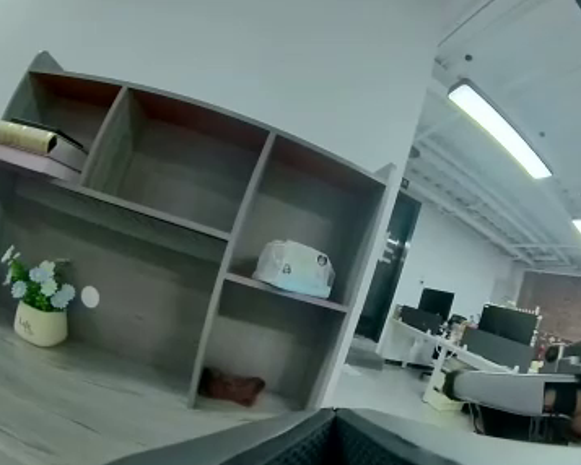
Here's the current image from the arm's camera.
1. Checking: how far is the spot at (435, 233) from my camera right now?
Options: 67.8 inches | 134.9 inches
134.9 inches
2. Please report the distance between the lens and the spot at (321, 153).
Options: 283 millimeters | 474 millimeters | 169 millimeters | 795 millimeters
474 millimeters
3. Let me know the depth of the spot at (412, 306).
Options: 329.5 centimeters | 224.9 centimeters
329.5 centimeters
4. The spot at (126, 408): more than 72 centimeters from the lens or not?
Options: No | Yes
No
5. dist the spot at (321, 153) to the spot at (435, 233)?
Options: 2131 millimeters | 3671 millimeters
3671 millimeters
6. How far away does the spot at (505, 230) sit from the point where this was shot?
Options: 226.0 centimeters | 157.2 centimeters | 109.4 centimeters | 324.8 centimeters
324.8 centimeters
